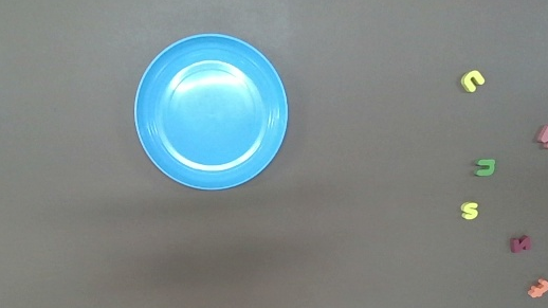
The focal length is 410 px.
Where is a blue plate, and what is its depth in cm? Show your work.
Location: (211, 104)
Edges: (156, 57), (265, 165)
Size in the image = sqrt((265 - 156)^2 + (165 - 57)^2) = 153 px
Actual size ≈ 19.6 cm
Distance from the camera = focal length * actual size / size in the image = 410 * 19.6 / 153 = 52.5 cm
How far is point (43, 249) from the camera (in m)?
0.587
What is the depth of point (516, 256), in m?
0.602
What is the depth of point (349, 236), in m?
0.590
